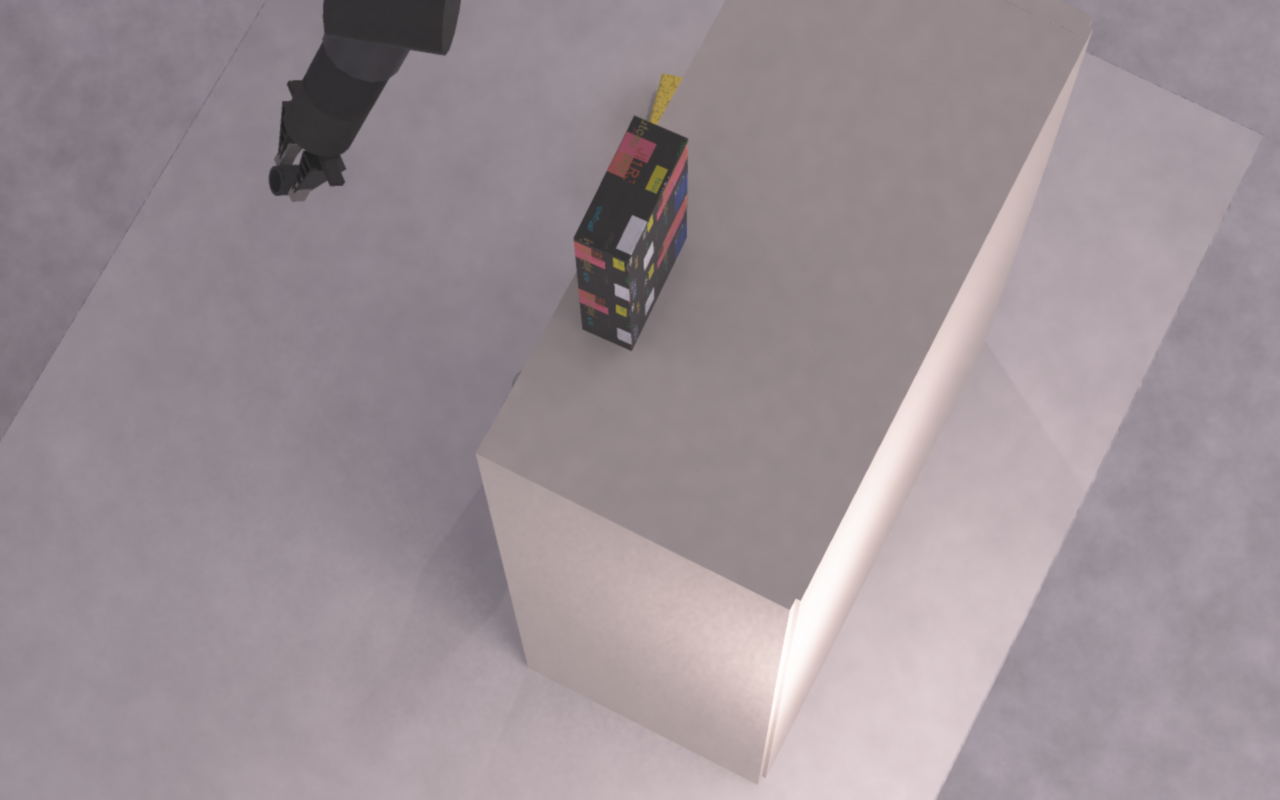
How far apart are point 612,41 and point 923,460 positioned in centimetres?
51.9

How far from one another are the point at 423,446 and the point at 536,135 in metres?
0.323

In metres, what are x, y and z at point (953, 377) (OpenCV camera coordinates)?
(0.262, -0.019, 2.462)

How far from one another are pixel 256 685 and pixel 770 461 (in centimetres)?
86.5

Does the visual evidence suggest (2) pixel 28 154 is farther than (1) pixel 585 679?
Yes

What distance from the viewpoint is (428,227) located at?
2779 millimetres

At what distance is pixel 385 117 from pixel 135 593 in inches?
20.18

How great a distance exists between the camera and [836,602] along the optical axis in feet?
7.754

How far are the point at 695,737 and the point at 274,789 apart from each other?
15.22 inches

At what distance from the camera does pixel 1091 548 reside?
3.449 metres

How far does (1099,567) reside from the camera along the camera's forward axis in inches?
135.54

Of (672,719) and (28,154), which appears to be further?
(28,154)

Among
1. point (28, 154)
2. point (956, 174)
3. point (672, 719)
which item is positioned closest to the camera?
point (956, 174)

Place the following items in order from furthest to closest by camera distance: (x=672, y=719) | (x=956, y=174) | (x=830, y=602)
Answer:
(x=672, y=719), (x=830, y=602), (x=956, y=174)

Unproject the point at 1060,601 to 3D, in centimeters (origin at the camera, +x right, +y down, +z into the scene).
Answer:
(49.1, 23.5, 343.2)

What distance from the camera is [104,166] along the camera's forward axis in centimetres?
359.5

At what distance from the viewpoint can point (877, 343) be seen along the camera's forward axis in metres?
1.964

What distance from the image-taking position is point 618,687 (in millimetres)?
2517

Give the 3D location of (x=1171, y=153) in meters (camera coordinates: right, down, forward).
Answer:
(0.505, -0.234, 2.792)

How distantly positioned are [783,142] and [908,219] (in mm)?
101

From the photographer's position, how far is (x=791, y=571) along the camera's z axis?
1.921m

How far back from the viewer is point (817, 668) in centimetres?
258.9
